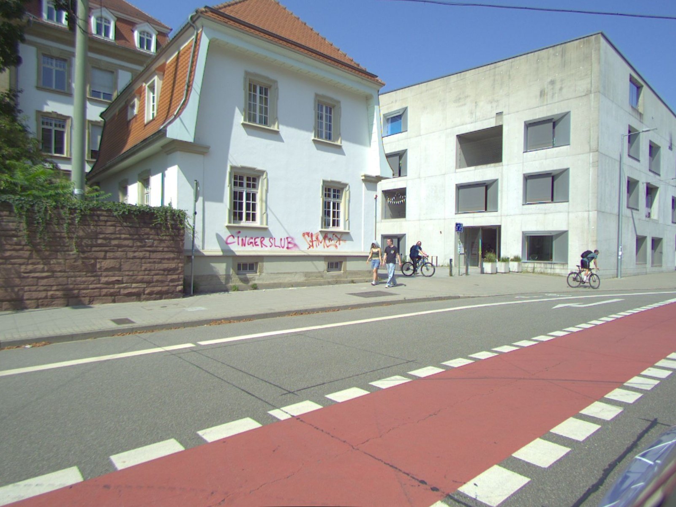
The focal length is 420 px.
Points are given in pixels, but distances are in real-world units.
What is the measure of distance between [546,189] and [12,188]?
27317 millimetres

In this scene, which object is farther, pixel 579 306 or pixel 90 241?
pixel 579 306

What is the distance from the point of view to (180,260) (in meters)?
11.3

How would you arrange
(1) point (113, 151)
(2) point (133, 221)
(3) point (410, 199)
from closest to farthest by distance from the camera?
(2) point (133, 221) < (1) point (113, 151) < (3) point (410, 199)

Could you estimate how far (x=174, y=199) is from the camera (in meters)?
12.2

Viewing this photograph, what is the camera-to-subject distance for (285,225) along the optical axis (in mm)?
14732

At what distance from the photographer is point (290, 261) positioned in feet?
48.4

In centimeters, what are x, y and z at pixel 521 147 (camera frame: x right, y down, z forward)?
(1185, -663, 2787)

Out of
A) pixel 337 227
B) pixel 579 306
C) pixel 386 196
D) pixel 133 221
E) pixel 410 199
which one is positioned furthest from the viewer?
pixel 386 196

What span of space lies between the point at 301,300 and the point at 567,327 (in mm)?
6248

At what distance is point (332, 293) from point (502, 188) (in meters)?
20.0

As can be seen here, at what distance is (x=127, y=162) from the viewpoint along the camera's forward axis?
15.4 metres

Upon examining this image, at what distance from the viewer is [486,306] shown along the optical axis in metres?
11.7

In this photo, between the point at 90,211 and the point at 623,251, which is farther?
the point at 623,251

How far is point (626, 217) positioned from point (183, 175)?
90.9 feet

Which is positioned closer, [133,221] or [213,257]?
[133,221]

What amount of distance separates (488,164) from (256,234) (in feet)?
69.3

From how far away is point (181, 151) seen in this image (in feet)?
39.6

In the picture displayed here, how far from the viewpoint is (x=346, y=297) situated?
12393mm

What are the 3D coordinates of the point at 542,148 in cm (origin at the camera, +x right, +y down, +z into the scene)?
(1270, -634, 2698)

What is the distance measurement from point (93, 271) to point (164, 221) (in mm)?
2084

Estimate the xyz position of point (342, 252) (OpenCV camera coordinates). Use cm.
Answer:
(14, -3, 1636)

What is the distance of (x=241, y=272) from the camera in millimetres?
13467
